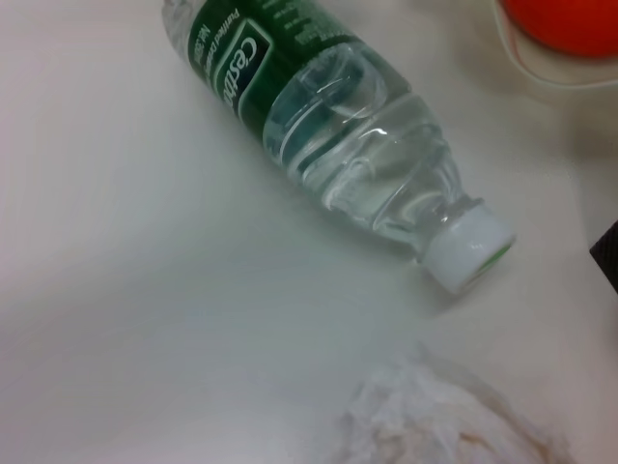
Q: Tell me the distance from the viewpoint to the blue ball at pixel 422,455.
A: No blue ball in this image
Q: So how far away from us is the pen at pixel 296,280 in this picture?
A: Not in view
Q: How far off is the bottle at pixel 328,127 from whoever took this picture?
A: Approx. 20.9cm
